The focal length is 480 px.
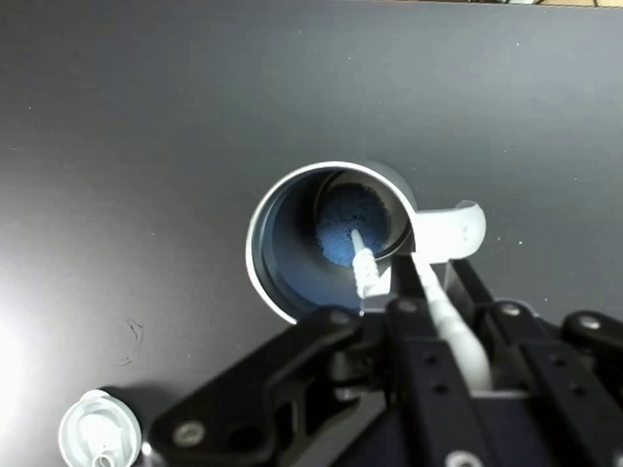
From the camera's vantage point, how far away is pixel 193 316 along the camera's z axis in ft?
1.65

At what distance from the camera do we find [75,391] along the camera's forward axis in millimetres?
541

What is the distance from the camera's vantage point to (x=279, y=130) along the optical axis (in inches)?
18.10

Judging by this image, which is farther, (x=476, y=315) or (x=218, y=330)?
(x=218, y=330)

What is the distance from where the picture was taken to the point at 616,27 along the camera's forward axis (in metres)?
0.39

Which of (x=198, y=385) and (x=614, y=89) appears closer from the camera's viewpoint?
(x=614, y=89)

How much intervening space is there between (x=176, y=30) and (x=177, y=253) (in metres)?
0.22

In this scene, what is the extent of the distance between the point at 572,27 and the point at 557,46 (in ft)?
0.06

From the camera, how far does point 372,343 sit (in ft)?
0.39

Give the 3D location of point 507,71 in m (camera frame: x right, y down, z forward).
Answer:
(0.175, -0.145, 0.414)

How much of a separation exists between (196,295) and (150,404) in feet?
0.45

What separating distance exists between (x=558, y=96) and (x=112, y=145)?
0.43 m

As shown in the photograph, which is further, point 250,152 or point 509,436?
point 250,152

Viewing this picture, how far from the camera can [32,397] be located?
1.811ft

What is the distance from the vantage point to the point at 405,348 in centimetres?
10.0

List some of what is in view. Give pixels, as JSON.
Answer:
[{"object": "stainless-steel bottle", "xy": [283, 252]}, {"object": "brush", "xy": [365, 270]}]

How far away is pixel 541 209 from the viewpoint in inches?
16.70

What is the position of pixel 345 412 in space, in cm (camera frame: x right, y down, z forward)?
(0.9, 4.5, 12.0)
